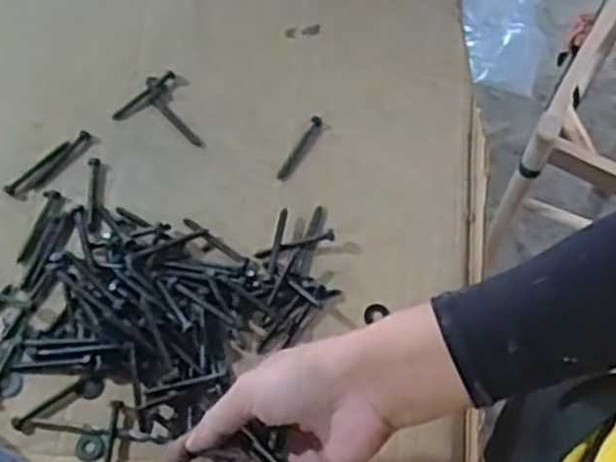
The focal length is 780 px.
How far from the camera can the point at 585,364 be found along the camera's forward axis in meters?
0.379

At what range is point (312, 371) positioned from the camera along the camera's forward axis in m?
0.407

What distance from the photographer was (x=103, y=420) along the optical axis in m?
0.555

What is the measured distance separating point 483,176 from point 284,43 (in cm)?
21.1

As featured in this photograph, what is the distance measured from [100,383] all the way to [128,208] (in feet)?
0.459

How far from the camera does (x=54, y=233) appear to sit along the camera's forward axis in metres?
0.617

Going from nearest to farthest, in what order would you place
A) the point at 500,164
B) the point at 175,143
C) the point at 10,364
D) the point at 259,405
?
the point at 259,405
the point at 10,364
the point at 175,143
the point at 500,164

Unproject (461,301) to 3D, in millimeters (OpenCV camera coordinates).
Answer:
(78, 36, 398)

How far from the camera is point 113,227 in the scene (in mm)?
612

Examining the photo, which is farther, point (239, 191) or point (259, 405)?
point (239, 191)

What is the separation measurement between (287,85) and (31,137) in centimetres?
21.5

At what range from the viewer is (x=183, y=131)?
2.147ft

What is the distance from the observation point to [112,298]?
0.574 metres

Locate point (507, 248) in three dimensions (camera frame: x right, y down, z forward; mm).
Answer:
(379, 33, 1479)

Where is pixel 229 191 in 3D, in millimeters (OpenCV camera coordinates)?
(-63, -32, 630)

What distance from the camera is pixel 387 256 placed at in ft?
1.966

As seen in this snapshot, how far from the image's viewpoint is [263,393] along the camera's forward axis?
0.416 metres

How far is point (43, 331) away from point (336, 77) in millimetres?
311

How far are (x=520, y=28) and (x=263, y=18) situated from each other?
220 millimetres

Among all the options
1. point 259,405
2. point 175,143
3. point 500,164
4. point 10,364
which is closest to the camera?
point 259,405

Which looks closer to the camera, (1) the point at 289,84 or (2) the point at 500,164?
(1) the point at 289,84

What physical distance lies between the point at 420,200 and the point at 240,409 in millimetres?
254
